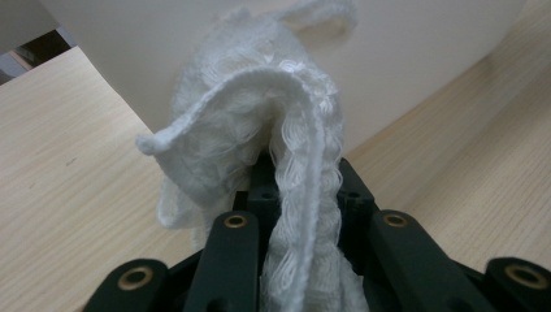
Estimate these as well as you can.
Question: Pixel (x=17, y=102) — depth in mm? Return JSON.
Answer: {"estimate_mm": 305}

Question: Pixel (x=320, y=220) — depth in mm? Return JSON.
Answer: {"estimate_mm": 73}

Question: Pixel (x=437, y=51) — depth in mm? Return JSON.
Answer: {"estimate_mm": 175}

Question: Pixel (x=38, y=213) — depth in mm? Return JSON.
Answer: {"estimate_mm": 206}

Question: Pixel (x=199, y=199) — depth in mm? Return JSON.
Answer: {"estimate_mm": 92}

Question: Pixel (x=367, y=277) — depth in mm? Return JSON.
Answer: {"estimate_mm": 74}

Question: Looking at this photo, what's the depth of pixel (x=235, y=57) in mm? Return JSON.
Answer: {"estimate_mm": 82}

